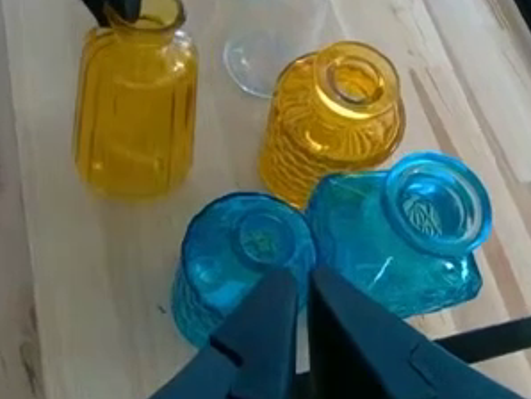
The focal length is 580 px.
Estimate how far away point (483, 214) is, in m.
0.238
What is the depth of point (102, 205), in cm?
34.2
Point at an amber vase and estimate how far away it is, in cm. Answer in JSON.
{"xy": [134, 138], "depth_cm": 29.9}
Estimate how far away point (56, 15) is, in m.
0.390
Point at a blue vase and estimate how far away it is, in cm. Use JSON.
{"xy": [400, 219], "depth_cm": 23.3}
